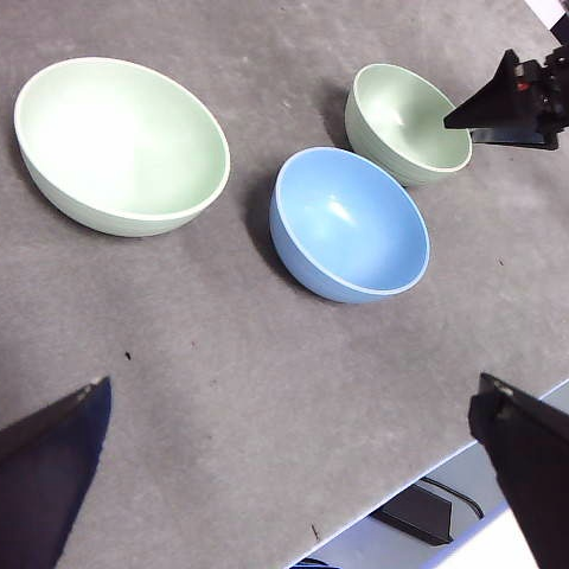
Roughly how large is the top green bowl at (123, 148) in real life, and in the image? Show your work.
True size ≈ 13.6 cm
Edges: (44, 69), (192, 217)
Apparent size = sqrt((192 - 44)^2 + (217 - 69)^2) = 209 px
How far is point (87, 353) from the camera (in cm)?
32.9
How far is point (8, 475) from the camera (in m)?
0.091
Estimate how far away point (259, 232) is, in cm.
44.2
